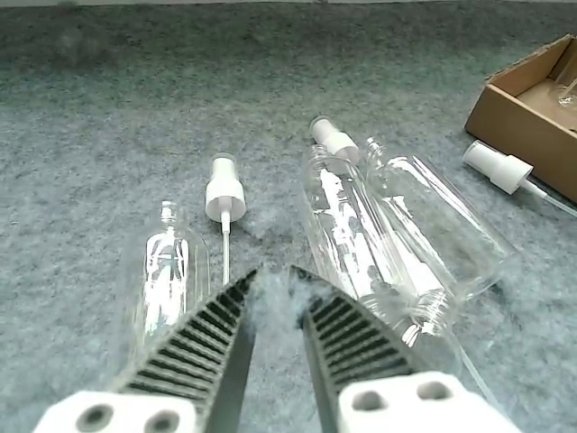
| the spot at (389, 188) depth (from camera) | 27.1 cm |
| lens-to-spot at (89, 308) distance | 19.7 cm |
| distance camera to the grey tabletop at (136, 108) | 29.3 cm |
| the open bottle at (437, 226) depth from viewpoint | 25.6 cm |
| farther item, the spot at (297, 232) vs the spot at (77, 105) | the spot at (77, 105) |
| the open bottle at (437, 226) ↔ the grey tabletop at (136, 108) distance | 22.2 cm |
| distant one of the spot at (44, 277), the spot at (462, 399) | the spot at (44, 277) |
